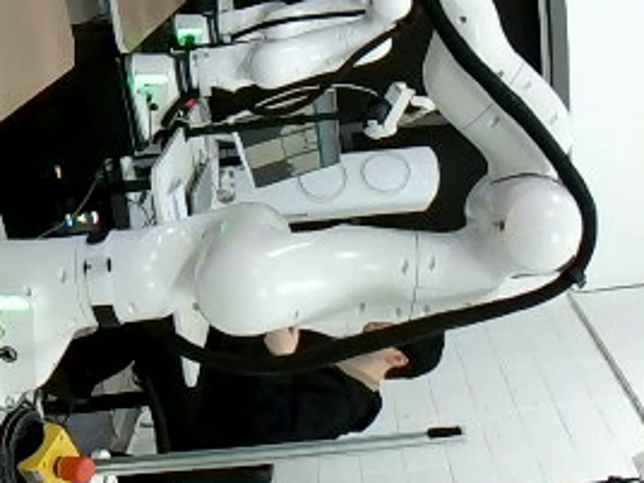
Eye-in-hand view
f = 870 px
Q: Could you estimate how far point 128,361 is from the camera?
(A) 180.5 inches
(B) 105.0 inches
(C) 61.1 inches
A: (B) 105.0 inches
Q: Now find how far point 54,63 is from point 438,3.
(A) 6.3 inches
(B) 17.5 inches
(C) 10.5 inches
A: (B) 17.5 inches
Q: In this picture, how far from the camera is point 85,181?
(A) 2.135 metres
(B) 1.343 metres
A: (A) 2.135 metres
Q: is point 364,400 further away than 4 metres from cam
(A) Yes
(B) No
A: (B) No
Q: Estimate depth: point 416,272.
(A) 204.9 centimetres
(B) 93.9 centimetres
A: (B) 93.9 centimetres
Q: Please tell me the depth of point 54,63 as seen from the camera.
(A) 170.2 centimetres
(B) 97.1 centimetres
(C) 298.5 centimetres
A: (B) 97.1 centimetres
